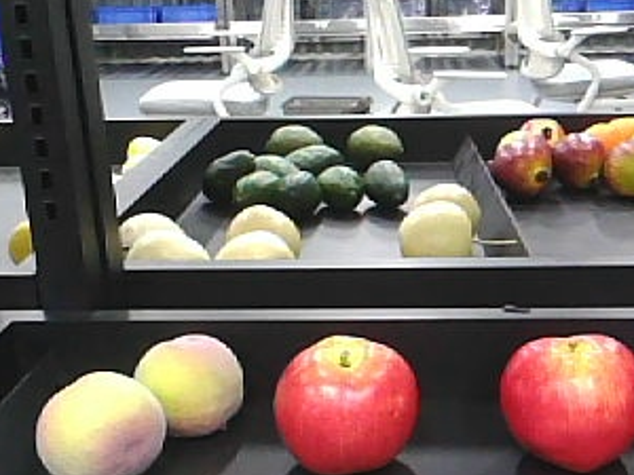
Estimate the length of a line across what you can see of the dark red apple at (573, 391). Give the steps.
True span ≈ 9.0 cm
Edges: (573, 336), (573, 469)
Span in pixels = 469 - 336 = 133 px
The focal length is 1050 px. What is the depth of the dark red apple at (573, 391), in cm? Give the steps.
Distance = focal length · true span / span in pixels = 1050 · 9.0 / 133 = 71.1 cm
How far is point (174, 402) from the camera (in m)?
0.74
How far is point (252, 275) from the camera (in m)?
0.90
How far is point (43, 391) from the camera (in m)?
0.81
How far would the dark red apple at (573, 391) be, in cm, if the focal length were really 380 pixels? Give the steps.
Distance = focal length · true span / span in pixels = 380 · 9.0 / 133 = 25.7 cm
